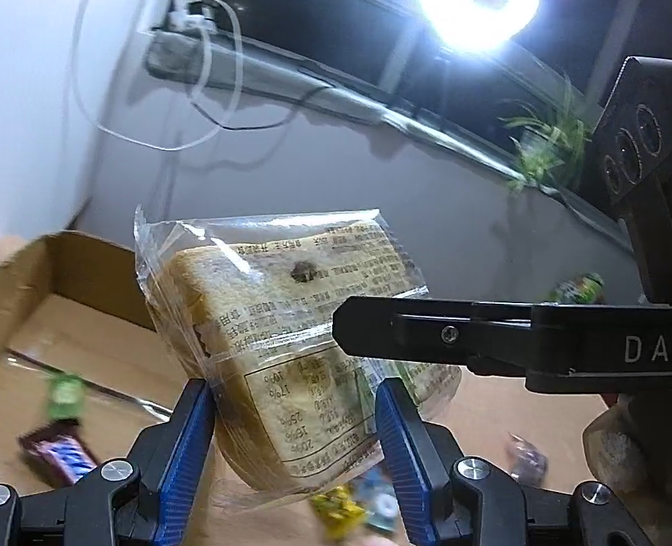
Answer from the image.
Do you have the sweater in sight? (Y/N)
N
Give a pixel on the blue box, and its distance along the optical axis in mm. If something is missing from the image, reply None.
None
Where in the image can you see the chocolate bar? If something is missing from the image, reply None.
(58,452)
How far does the spot at pixel (302,373) lie from the point of view of this shot?
about 117 mm
